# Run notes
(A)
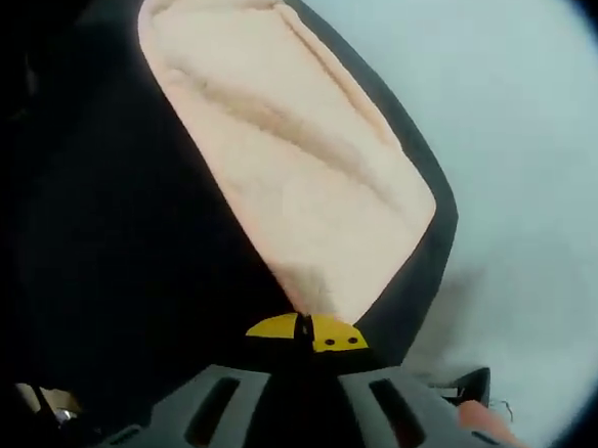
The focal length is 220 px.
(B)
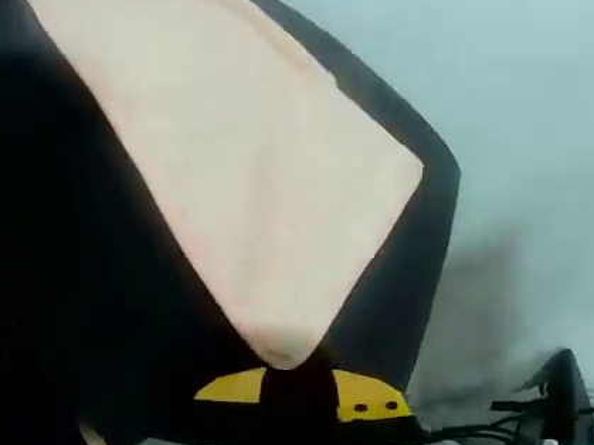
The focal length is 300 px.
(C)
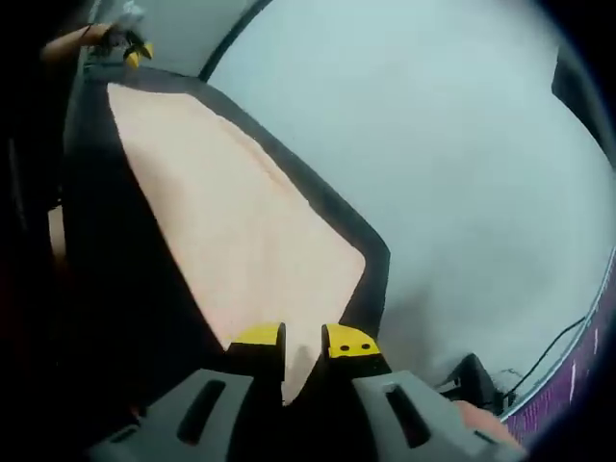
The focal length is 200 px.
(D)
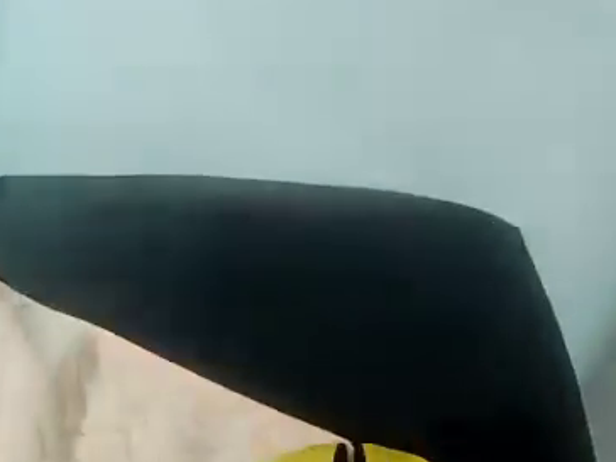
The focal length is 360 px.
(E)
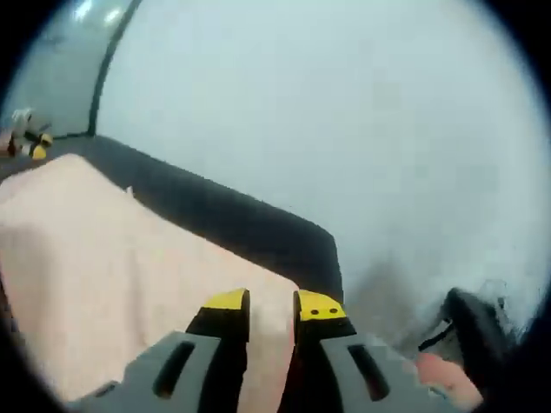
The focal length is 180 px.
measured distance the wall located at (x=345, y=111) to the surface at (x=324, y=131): 8 cm
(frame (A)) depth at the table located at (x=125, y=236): 8 cm
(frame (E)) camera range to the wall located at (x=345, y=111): 40 cm
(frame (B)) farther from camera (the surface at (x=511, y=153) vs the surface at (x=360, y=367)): The surface at (x=511, y=153)
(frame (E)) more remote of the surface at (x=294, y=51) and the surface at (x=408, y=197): The surface at (x=408, y=197)
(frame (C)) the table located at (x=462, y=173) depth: 50 cm
